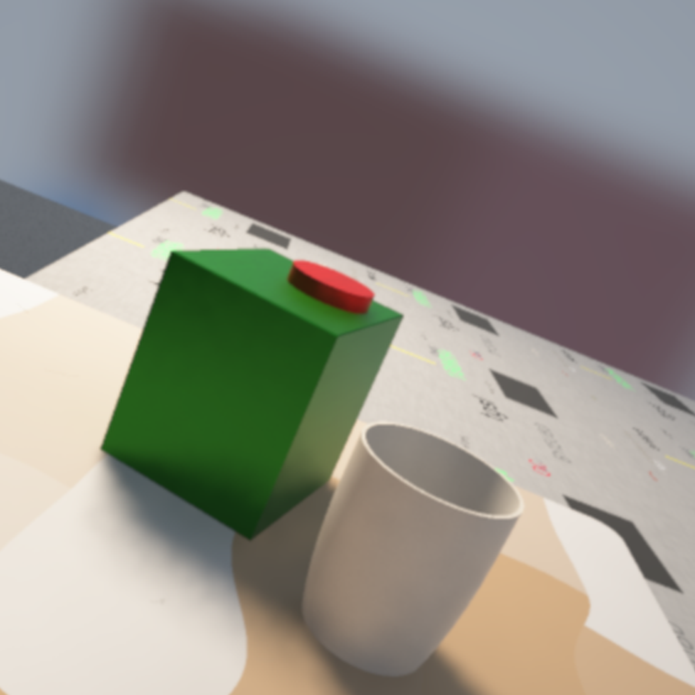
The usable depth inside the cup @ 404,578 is 4.7 cm.
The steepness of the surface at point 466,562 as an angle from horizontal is 89 deg.
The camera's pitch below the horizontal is 15 deg.
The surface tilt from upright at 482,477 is 0 deg.
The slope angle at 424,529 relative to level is 90 deg.
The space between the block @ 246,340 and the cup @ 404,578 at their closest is 2.0 cm.
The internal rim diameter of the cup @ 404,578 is 4.5 cm.
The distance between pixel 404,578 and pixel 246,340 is 8.4 cm.
